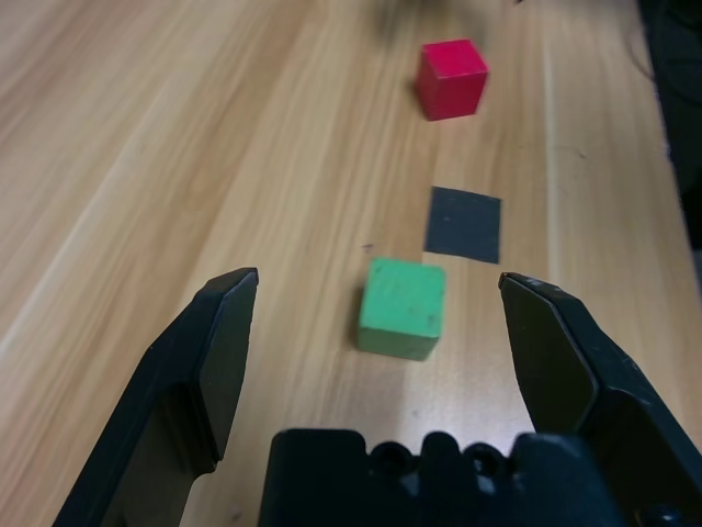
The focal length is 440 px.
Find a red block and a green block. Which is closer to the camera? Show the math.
Red block: pixel (452, 76), depth ~ 27.8 cm
Green block: pixel (400, 324), depth ~ 19.6 cm
Compare the depths: 19.6 < 27.8
Answer: green block
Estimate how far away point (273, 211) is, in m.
0.267
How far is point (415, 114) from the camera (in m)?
0.310
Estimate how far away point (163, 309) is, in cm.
23.3
